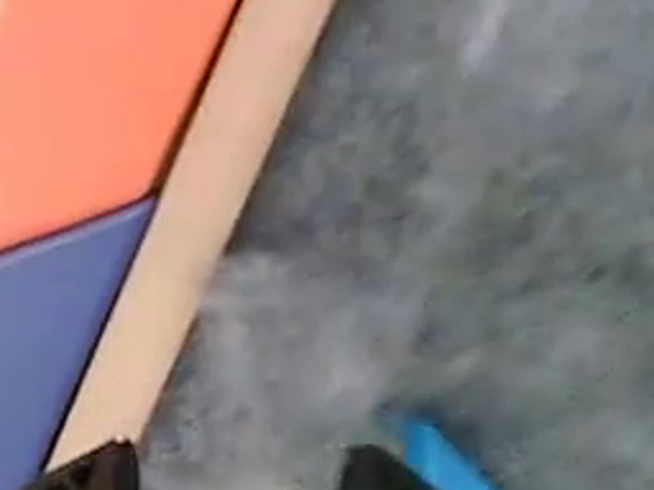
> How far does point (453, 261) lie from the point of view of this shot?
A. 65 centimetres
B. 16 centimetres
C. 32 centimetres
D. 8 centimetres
B
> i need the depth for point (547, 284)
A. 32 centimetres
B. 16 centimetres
B
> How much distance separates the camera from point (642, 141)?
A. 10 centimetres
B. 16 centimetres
B
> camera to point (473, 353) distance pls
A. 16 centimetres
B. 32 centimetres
A
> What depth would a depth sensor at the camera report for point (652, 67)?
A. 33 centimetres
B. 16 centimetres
B
